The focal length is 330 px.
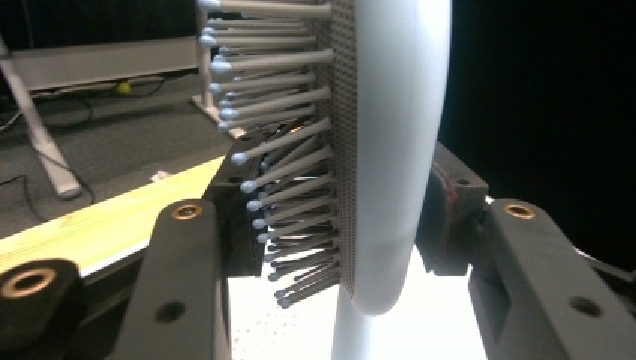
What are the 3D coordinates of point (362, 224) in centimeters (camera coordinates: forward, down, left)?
(7.9, 1.1, -1.1)

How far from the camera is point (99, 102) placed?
5.334ft

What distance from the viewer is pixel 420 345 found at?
12.14 inches

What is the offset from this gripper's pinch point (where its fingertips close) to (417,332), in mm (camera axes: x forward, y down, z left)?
(210, 154, -93)

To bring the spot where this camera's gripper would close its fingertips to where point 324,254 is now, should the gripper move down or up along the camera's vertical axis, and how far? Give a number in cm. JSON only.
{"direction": "down", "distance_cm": 2.6}

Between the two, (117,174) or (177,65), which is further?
(177,65)

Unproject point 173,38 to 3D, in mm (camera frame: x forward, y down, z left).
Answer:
(1482, -652, 665)

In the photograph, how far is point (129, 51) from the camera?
54.51 inches

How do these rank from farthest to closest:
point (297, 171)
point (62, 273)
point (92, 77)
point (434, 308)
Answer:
1. point (92, 77)
2. point (434, 308)
3. point (297, 171)
4. point (62, 273)

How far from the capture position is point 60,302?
0.184 ft

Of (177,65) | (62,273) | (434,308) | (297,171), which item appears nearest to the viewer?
(62,273)

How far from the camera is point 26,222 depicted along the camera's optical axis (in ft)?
3.458

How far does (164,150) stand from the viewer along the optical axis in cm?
144.2

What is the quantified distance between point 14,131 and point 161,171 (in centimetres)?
65.8

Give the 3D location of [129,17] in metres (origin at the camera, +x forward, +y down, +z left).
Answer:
(1.388, -0.702, 0.811)

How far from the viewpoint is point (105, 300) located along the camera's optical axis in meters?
0.067

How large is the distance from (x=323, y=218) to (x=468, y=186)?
0.038 m

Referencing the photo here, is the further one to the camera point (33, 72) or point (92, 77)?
point (92, 77)

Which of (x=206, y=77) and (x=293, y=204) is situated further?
(x=206, y=77)

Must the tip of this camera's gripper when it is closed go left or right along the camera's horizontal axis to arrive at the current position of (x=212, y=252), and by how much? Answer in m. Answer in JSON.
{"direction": "left", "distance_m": 0.026}

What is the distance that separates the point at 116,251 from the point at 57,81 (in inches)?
52.43

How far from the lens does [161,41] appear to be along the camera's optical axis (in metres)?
1.438

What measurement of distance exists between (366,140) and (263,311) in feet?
0.903

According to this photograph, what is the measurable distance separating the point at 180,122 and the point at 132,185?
19.22 inches

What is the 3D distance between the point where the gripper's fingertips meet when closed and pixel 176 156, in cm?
146.0

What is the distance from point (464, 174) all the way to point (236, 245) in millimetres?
64

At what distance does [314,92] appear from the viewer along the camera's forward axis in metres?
0.075
